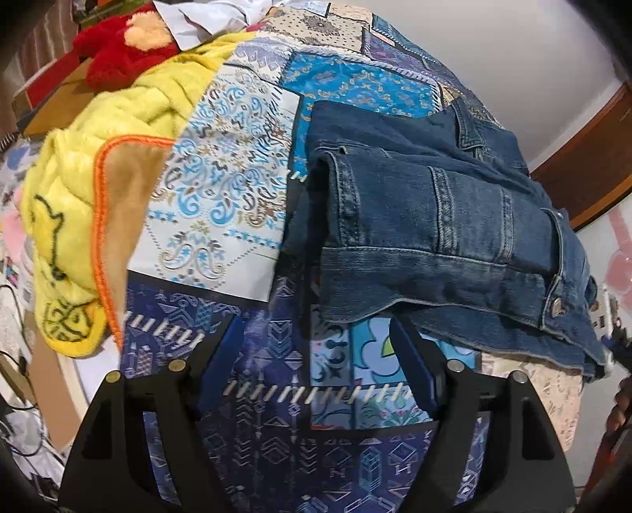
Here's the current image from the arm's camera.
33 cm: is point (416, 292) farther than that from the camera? No
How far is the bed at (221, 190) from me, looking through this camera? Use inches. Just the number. 7.4
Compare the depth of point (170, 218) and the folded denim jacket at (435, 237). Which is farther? point (170, 218)
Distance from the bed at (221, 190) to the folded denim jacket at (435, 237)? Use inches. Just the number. 6.5
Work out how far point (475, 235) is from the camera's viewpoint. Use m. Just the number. 0.139
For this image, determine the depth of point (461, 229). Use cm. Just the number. 13.6
